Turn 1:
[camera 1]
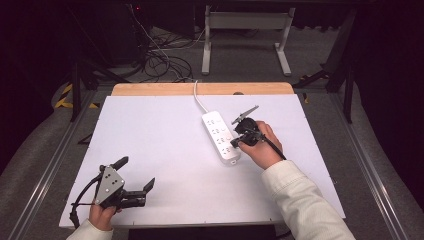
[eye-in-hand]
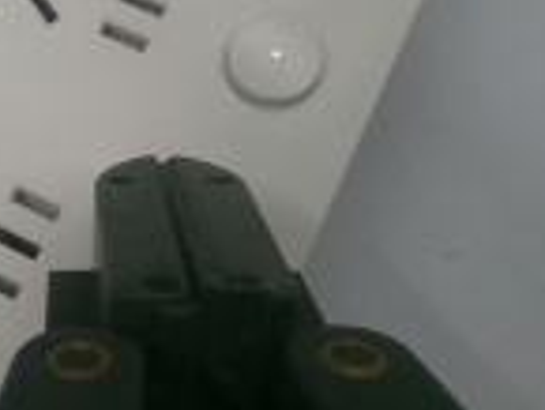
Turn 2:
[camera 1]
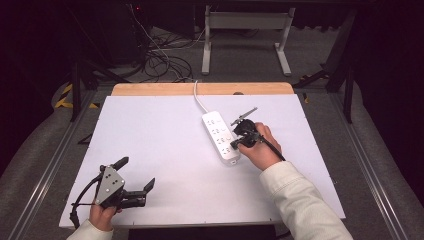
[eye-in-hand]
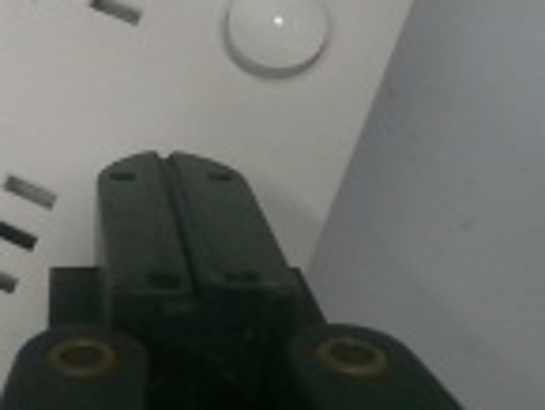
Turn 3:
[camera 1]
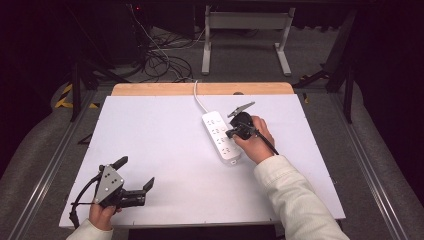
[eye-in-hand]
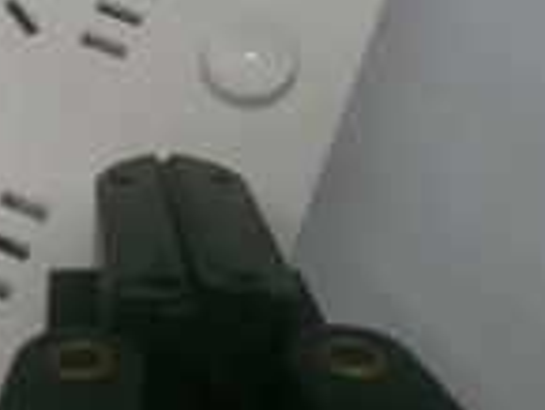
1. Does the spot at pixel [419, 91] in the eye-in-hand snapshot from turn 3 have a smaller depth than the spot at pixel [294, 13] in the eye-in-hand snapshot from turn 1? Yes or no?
No
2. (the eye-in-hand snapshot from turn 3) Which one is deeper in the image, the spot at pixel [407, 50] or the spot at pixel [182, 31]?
The spot at pixel [407, 50]
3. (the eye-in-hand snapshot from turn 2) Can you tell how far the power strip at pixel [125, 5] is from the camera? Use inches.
Roughly 5 inches
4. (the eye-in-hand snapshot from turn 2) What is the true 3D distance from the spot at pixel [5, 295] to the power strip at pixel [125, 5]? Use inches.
Roughly 2 inches
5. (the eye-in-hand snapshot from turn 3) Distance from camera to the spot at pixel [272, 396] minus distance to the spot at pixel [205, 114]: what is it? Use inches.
Roughly -2 inches
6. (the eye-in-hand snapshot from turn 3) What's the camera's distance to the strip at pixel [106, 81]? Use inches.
Roughly 5 inches
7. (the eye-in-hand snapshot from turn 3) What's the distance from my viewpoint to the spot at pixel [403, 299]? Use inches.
Roughly 6 inches
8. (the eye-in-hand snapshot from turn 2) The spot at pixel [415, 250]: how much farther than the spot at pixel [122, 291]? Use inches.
Roughly 3 inches
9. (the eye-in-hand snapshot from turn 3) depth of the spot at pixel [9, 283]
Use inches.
Roughly 4 inches
